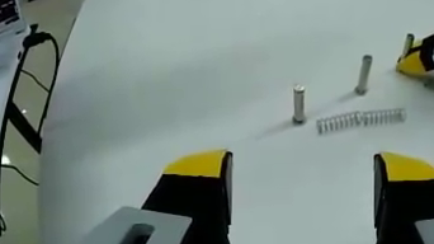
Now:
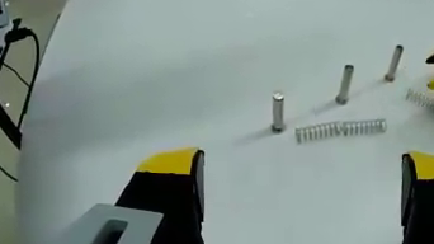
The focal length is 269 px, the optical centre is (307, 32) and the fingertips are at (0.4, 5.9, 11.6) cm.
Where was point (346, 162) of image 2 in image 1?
[366, 151]
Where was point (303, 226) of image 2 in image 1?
[326, 217]
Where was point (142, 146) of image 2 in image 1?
[163, 144]
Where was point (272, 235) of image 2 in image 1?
[295, 228]
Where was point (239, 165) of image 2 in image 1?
[261, 159]
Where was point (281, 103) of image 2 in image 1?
[301, 95]
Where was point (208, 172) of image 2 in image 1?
[235, 173]
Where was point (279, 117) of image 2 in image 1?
[300, 109]
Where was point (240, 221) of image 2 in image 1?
[264, 215]
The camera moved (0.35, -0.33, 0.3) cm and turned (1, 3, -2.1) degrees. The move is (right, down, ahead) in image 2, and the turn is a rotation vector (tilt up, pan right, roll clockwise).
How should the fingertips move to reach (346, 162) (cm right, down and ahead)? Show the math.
In image 1: (366, 151)
Lens distortion: too large to triangulate
Depth ≈ 26.6 cm
Right of the camera ≈ 4.2 cm
Down from the camera ≈ 14.1 cm
Offset = (right, down, depth) − fingertips = (4.2, 14.1, 26.6) − (0.4, 5.9, 11.6) = (3.8, 8.2, 15.0) cm
Would closing now pinch that exact spot? no
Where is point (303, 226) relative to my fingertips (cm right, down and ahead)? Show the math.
In image 1: (326, 217)
Lens distortion: too large to triangulate
Depth ≈ 20.1 cm
Right of the camera ≈ -0.3 cm
Down from the camera ≈ 17.9 cm
Offset = (right, down, depth) − fingertips = (-0.3, 17.9, 20.1) − (0.4, 5.9, 11.6) = (-0.7, 12.0, 8.5) cm
Would closing now pinch that exact spot? no
